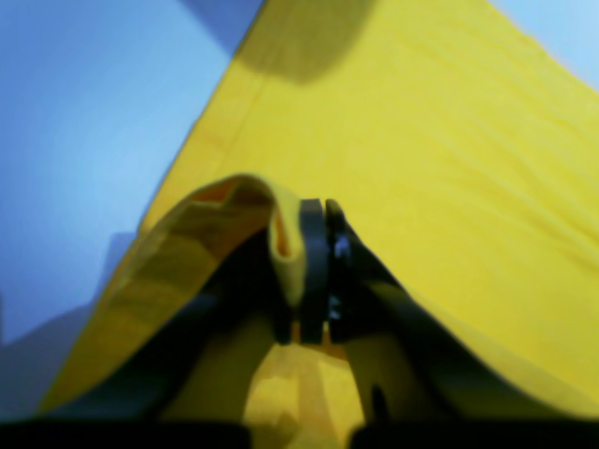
How far into the scene is the spot at <423, 97>, counting from the camera? Give it in m. Roughly is fine. Answer in JSON. Answer: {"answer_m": 0.24}
i need the depth for the T-shirt at <460, 156>
Give it in m. Roughly is fine. Answer in JSON. Answer: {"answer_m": 0.24}
which one closer to camera, the spot at <372, 235> or the spot at <465, 161>? Answer in JSON. Answer: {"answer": "spot at <372, 235>"}
In this picture, how far from the camera is the spot at <47, 327>? Give it in m. Roughly is fine. Answer in JSON. Answer: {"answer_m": 0.14}
How far from the camera would you say the spot at <58, 353> is? Give it in m. Roughly is fine. Answer in JSON. Answer: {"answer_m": 0.14}
Checking: how far is the spot at <518, 272> from my camera right now? Give it in m. Roughly is fine. Answer in JSON. Answer: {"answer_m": 0.23}
Where along the depth axis is the spot at <431, 229>, counting from the camera? Give it in m. Roughly is fine. Answer in JSON. Answer: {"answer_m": 0.21}
